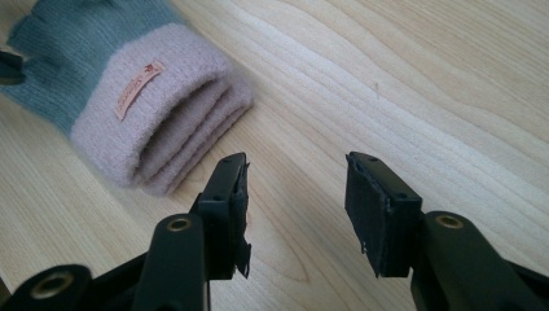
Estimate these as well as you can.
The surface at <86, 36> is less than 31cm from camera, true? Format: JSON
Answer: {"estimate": true}
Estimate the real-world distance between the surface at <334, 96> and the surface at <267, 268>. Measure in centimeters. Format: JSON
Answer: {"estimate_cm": 10.0}
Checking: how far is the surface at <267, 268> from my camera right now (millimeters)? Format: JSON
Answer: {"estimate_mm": 141}
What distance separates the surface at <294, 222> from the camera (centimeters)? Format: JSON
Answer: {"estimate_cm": 14.5}
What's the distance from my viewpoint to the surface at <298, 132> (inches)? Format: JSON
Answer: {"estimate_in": 6.2}
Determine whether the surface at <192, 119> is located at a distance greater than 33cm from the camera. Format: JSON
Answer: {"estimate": false}
